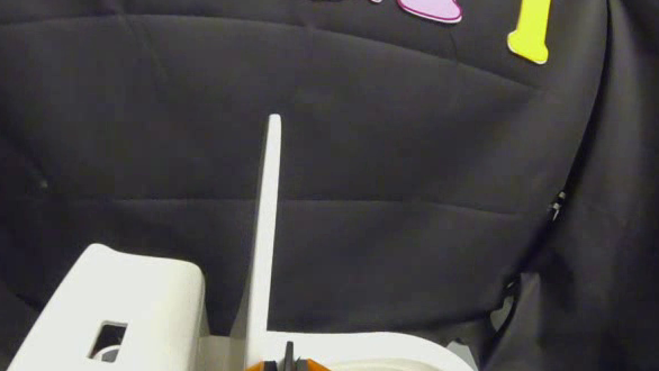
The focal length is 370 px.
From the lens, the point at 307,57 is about 65.5 centimeters away.
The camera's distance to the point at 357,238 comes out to 85.1 centimeters.
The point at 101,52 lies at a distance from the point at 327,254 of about 68.7 centimeters.
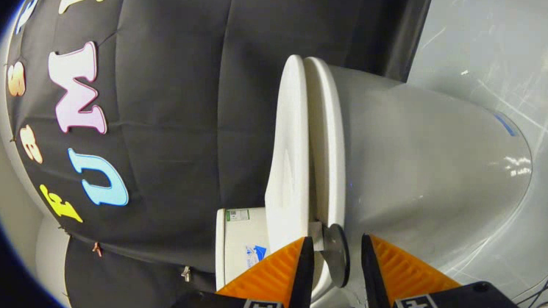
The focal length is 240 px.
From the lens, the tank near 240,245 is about 47.7 centimeters away.
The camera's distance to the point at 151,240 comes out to 111.6 centimeters.
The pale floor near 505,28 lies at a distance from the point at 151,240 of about 167.1 centimeters.
